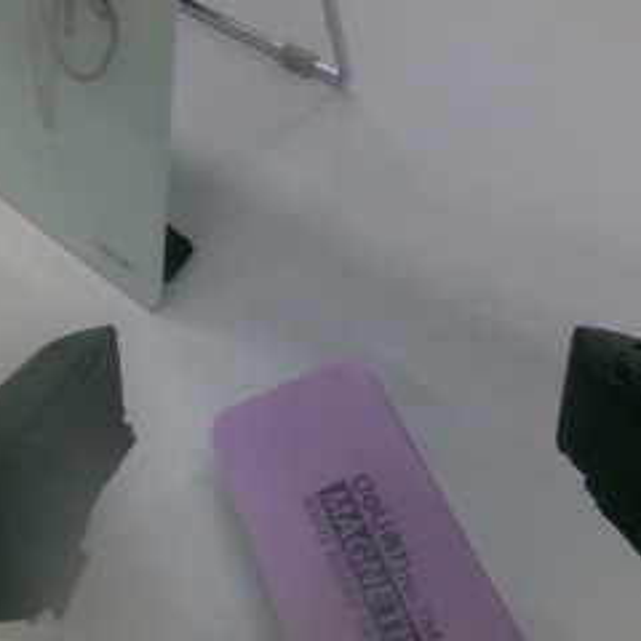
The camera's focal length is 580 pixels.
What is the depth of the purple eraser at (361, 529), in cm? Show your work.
Actual size ≈ 5.0 cm
Edge pixels: (261, 574), (439, 494)
Size in the image = sqrt((439 - 261)^2 + (574 - 494)^2) = 195 px
Distance from the camera = focal length * actual size / size in the image = 580 * 5.0 / 195 = 14.9 cm
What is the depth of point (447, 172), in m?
0.24
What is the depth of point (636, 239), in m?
0.22
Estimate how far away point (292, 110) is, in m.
0.26
